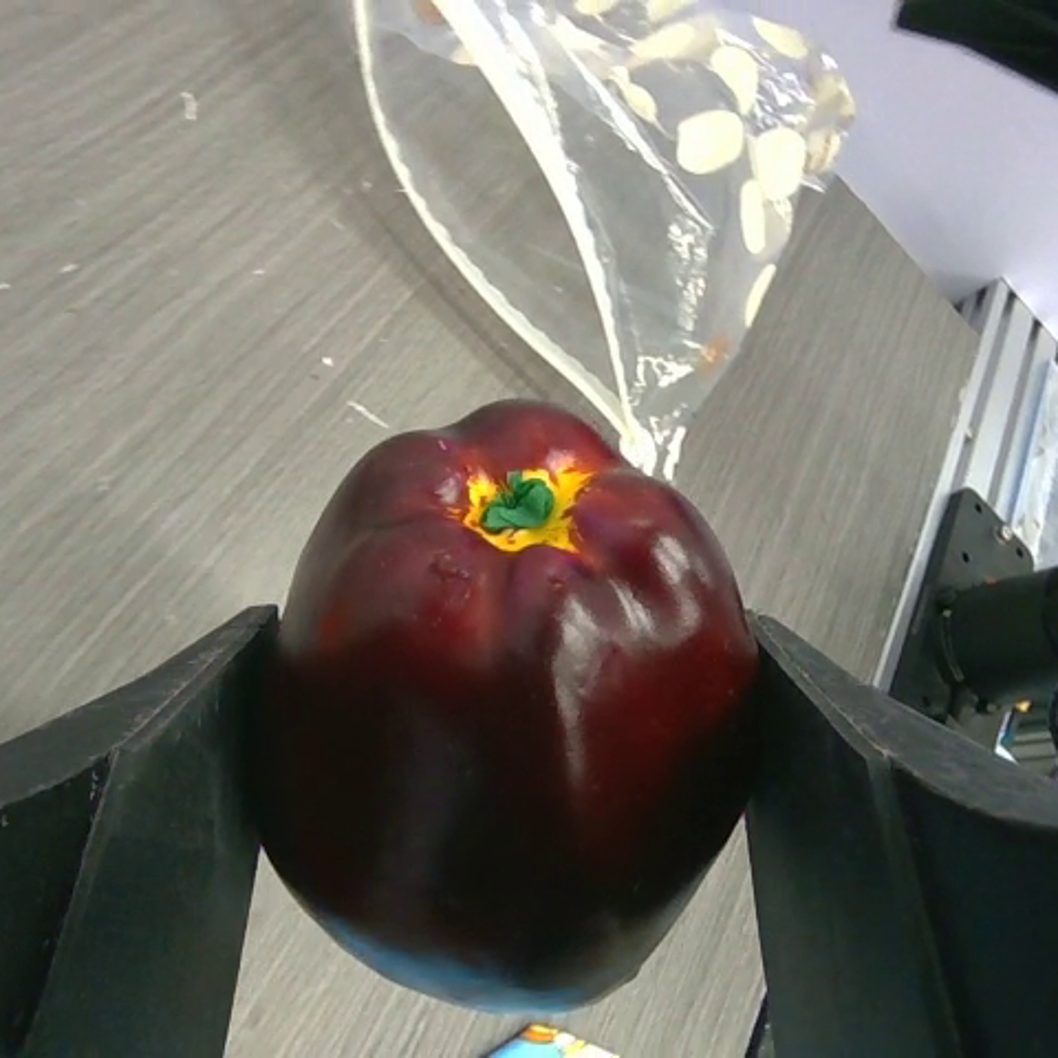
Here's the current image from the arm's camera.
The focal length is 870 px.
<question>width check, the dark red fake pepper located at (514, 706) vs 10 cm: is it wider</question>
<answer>no</answer>
